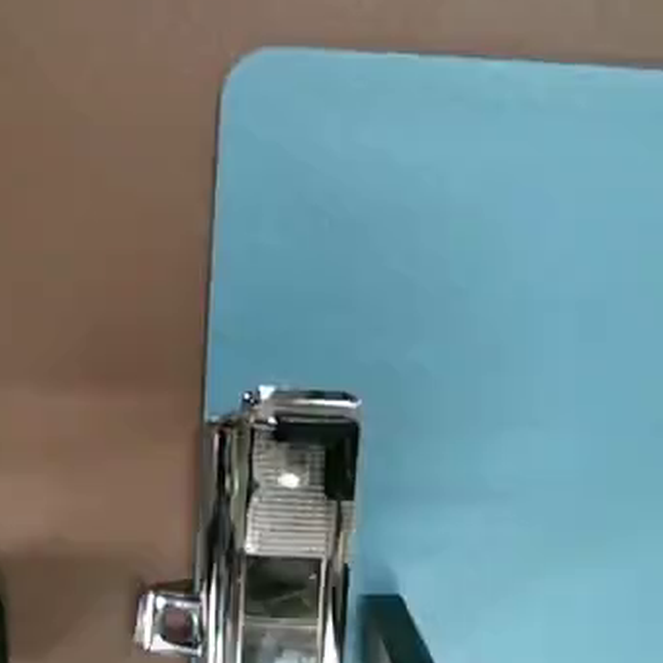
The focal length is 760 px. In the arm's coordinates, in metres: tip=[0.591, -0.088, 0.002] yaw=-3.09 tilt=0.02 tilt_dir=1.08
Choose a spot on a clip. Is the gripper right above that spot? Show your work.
Clip: pixel (280, 611)
Spot straight below the gripper: (191, 612)
Gap right in the picture ~ 0.018 m
Gap up in the picture ~ 0.005 m
Picture right, in the arm's axes = (cos(yaw), sin(yaw)) = (cos(-3.09), sin(-3.09)) = (-0.999, -0.052)
Picture up, in the arm's axes = (-sin(yaw), cos(yaw)) = (0.052, -0.999)
Move = gap right * picture right + gap up * picture up = 0.018 * (-0.999, -0.052) + 0.005 * (0.052, -0.999) = (-0.018, -0.006) m
Goal = tip + move = (0.591, -0.088) + (-0.018, -0.006) = (0.573, -0.094) m
Length of the move = sqrt((-0.018)**2 + (-0.006)**2) = 0.019 m
Lined up (within 0.02 m)? 0.019 < 0.02, so yes
